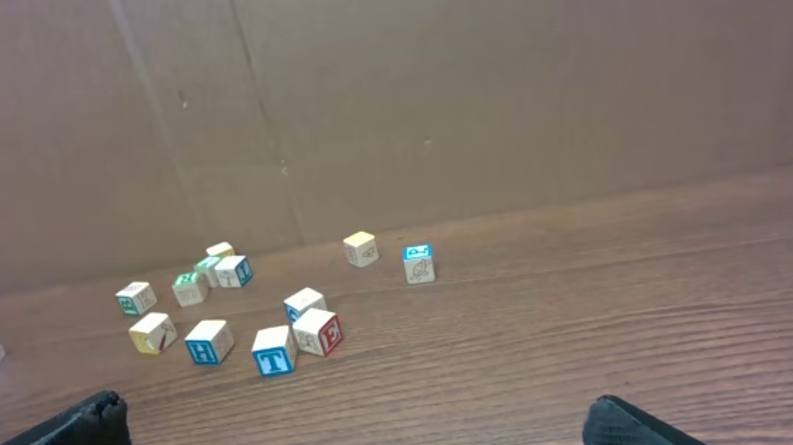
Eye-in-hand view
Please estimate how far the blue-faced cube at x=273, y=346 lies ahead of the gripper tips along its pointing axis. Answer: 9.9 in
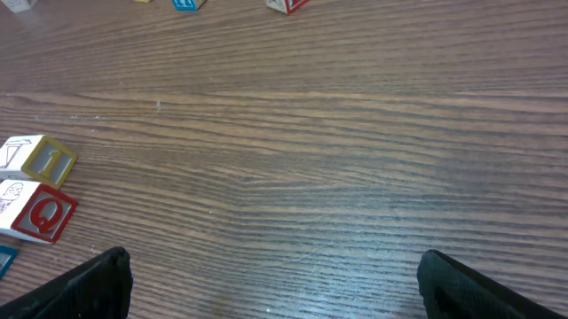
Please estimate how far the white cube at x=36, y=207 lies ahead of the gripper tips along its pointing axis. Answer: 2.7 in
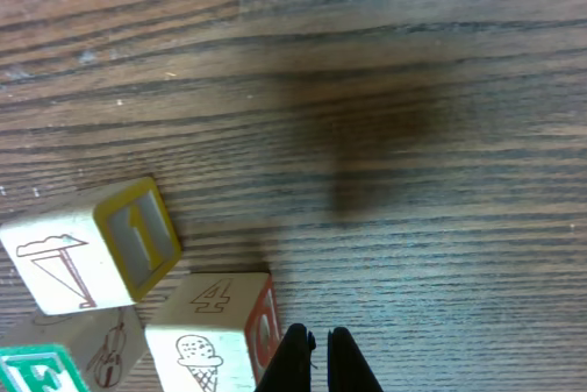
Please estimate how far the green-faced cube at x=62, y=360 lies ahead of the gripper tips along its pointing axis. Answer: 0.5 in
